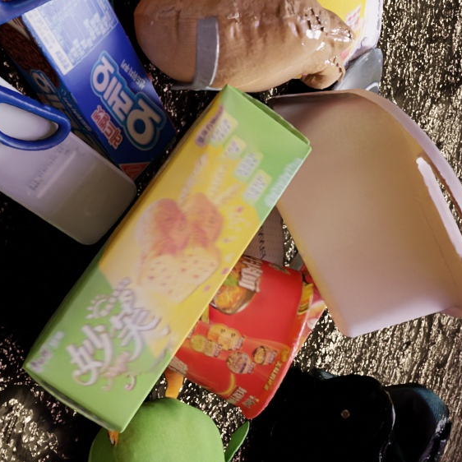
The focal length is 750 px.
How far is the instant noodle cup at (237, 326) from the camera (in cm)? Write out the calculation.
Edges: (305, 269), (221, 398)
Physical size ≈ 13.2 cm
Size in the image = √((305 − 221)² + (398 − 269)²) = 154 px
Distance = focal length × physical size / size in the image = 750 × 13.2 / 154 = 64.3 cm
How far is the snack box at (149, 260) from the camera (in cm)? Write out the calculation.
Edges: (267, 107), (65, 405)
Physical size ≈ 24.2 cm
Size in the image = √((267 − 65)² + (405 − 107)²) = 360 px
Distance = focal length × physical size / size in the image = 750 × 24.2 / 360 = 50.4 cm
